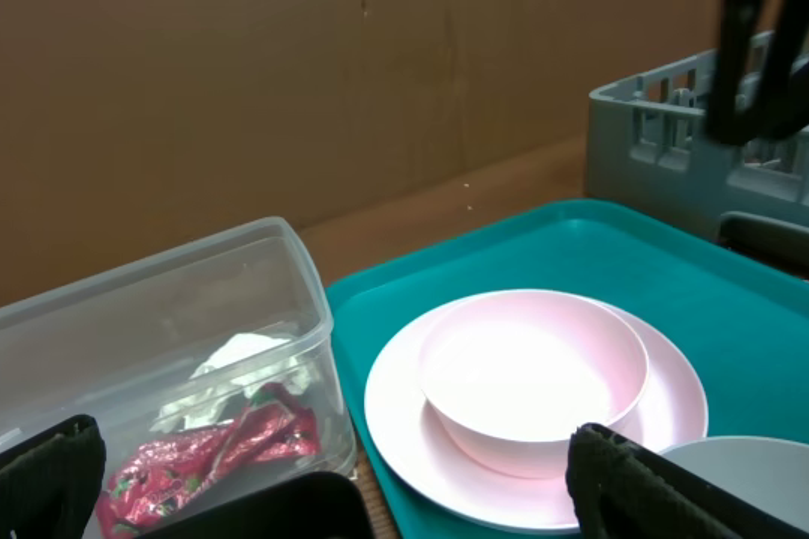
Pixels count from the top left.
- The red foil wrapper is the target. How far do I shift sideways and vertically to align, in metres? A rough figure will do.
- Correction is 0.09 meters left and 0.16 meters down.
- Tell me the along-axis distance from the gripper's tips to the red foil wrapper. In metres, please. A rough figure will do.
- Around 0.14 meters forward.
